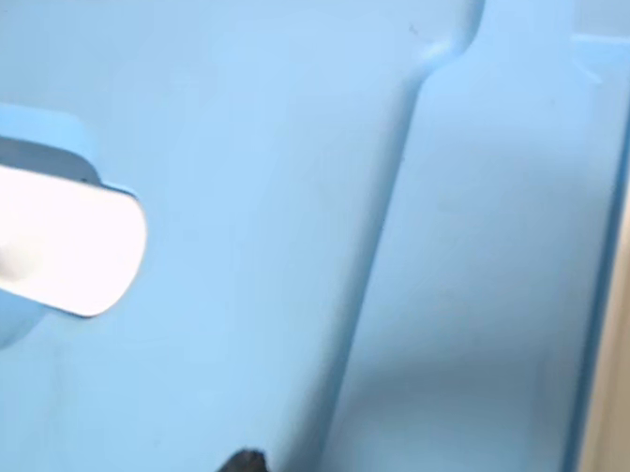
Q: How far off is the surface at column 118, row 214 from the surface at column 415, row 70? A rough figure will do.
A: 72mm
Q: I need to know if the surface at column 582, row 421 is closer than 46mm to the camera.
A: No
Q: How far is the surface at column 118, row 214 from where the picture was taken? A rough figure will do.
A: 151mm
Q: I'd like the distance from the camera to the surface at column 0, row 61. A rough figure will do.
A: 193mm
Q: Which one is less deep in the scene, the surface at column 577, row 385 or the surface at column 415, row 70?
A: The surface at column 577, row 385
